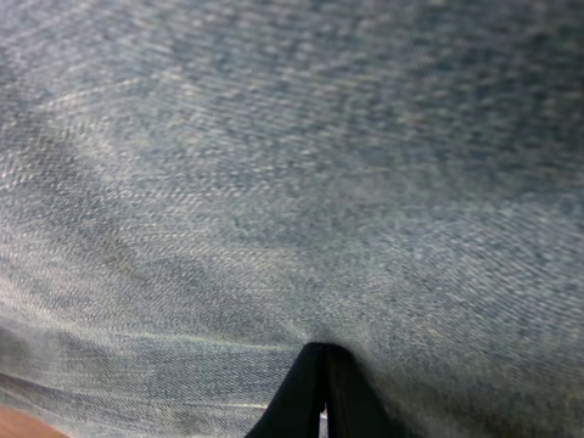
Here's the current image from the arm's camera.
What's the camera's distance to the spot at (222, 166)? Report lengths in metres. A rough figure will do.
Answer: 0.08 m.
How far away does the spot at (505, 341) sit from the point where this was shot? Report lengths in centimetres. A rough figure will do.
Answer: 7 cm.
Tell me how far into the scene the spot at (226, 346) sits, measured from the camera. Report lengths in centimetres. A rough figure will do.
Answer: 11 cm.
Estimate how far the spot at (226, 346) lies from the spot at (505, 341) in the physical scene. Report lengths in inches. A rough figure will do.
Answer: 3 in.
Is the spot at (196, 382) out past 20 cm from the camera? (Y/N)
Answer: N.
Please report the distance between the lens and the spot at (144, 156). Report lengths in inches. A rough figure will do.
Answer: 3 in.
